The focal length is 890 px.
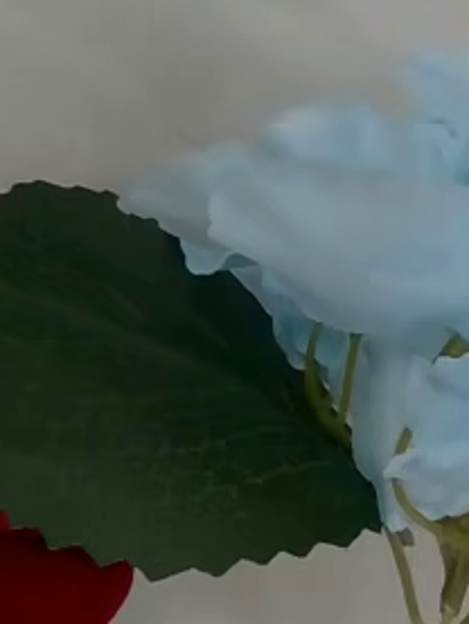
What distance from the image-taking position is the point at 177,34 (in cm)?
20.7

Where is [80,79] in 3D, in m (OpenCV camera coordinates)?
(-0.034, -0.051, 0.208)

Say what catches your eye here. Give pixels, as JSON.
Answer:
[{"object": "big leaf", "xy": [64, 366]}]

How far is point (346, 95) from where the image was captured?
20.9cm

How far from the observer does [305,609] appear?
0.725 feet

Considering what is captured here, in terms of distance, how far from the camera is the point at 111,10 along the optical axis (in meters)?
0.207

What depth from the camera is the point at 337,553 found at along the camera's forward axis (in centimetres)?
22.0

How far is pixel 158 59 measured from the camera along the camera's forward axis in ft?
0.682

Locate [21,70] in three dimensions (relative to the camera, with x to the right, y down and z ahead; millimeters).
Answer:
(-46, -53, 208)

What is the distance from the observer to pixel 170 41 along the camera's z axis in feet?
0.681

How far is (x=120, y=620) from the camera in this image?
221 mm
